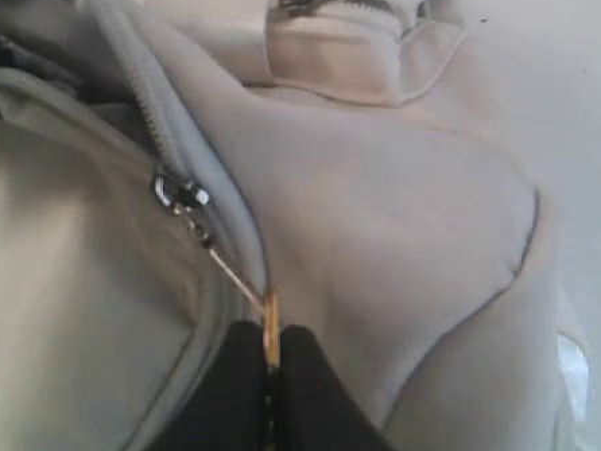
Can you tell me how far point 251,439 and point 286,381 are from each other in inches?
0.51

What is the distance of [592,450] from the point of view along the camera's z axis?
27.7cm

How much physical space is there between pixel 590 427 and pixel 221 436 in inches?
9.61

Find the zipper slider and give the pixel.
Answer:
(181, 190)

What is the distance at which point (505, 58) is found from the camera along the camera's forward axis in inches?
11.72

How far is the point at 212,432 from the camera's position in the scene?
8.2 centimetres

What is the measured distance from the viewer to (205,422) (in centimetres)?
8.4

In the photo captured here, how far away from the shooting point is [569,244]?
0.29 meters

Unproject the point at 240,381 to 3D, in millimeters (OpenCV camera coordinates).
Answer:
(-9, 22, 95)

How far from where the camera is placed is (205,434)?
0.08 m

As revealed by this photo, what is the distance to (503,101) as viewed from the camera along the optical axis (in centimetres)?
29.6

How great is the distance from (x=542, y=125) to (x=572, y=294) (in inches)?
2.86

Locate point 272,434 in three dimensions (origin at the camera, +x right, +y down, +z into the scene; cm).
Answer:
(-0.4, 3.3, 10.6)

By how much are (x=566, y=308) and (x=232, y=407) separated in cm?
22.8

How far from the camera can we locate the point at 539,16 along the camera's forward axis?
0.973 feet
